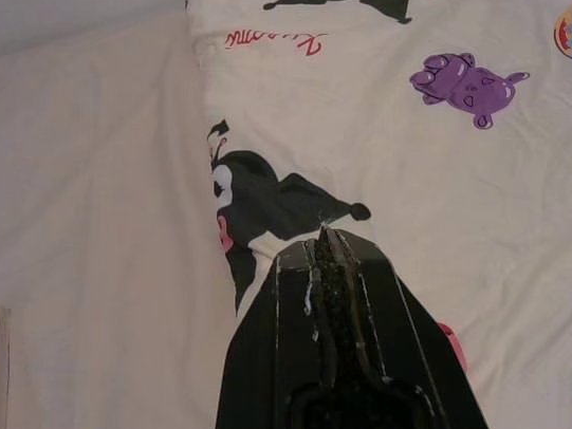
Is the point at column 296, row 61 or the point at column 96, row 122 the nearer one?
The point at column 296, row 61
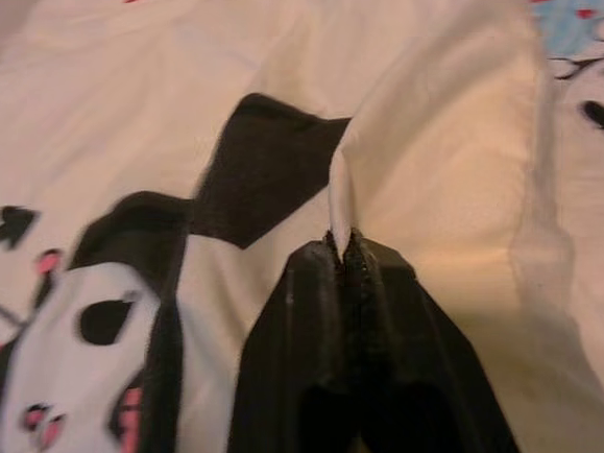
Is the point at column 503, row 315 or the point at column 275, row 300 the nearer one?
The point at column 275, row 300
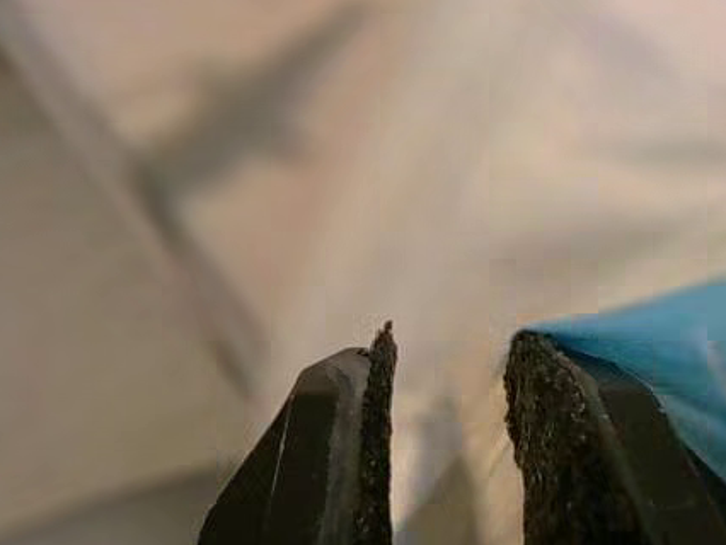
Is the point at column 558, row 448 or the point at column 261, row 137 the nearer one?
The point at column 558, row 448
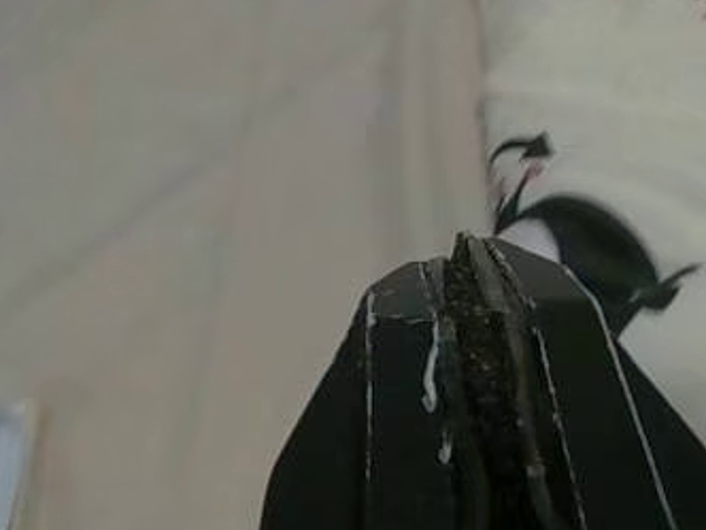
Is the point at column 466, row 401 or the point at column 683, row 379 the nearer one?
The point at column 466, row 401
